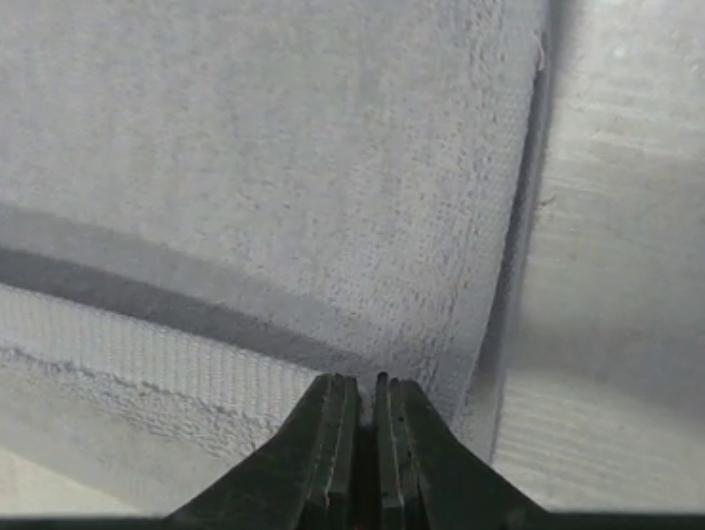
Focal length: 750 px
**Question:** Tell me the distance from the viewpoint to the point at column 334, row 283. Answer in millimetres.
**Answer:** 169

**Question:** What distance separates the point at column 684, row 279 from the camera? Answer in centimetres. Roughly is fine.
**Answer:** 14

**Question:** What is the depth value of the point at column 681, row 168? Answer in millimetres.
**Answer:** 134

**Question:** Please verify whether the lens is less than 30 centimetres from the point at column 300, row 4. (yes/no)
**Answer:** Yes

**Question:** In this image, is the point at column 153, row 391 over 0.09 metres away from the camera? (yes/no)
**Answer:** Yes

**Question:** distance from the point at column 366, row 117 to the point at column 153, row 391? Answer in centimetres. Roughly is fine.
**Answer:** 9

